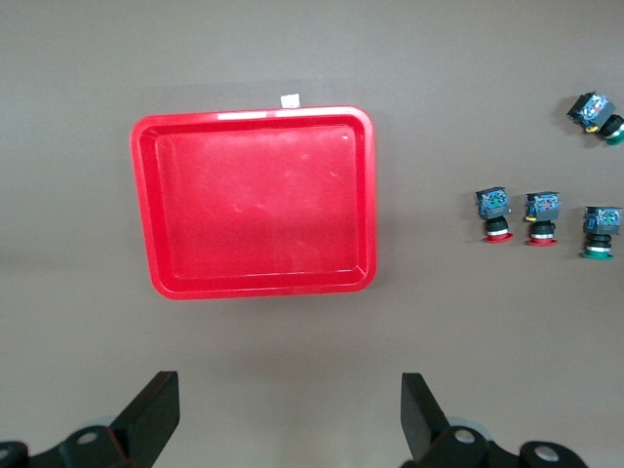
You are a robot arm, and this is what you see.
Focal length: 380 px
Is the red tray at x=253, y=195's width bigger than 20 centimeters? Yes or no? Yes
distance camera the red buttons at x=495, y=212 53.5 centimeters from the camera.
